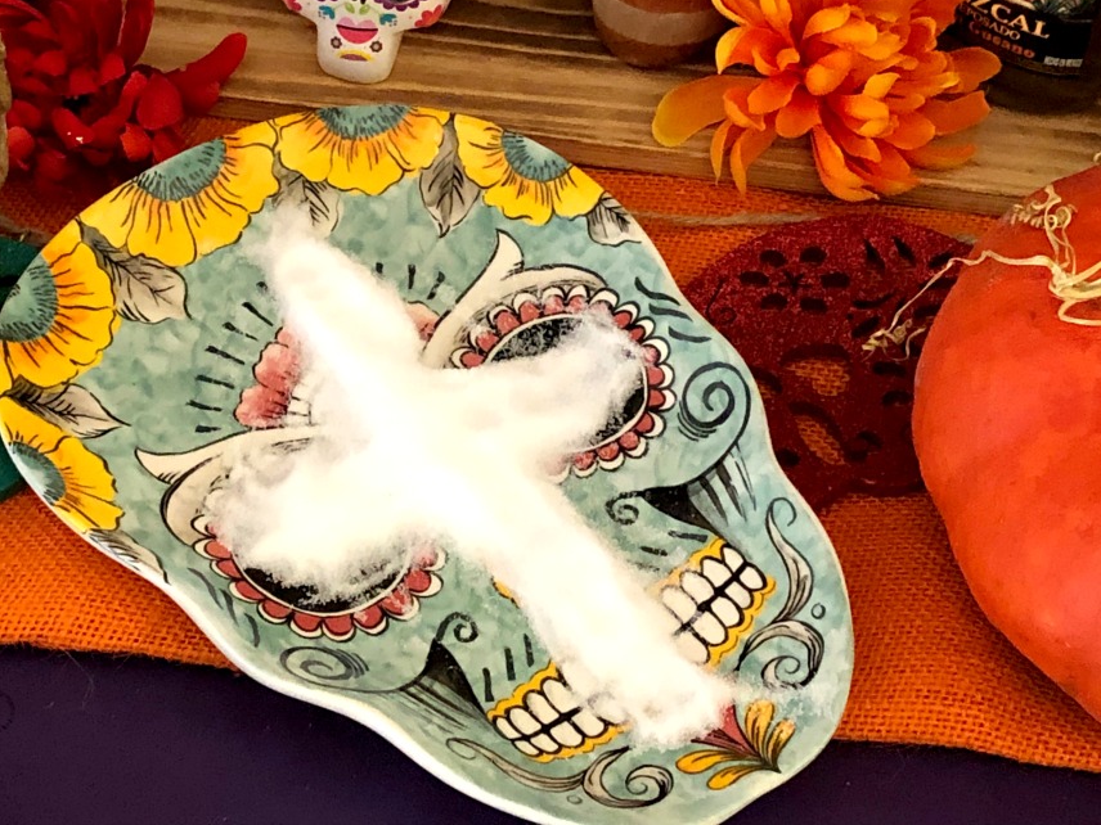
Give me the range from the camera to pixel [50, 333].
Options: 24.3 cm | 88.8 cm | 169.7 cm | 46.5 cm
88.8 cm
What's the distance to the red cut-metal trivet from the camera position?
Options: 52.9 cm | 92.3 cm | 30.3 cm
92.3 cm
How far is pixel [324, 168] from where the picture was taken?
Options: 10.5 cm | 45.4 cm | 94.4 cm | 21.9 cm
94.4 cm
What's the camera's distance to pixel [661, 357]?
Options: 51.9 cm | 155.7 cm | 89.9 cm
89.9 cm
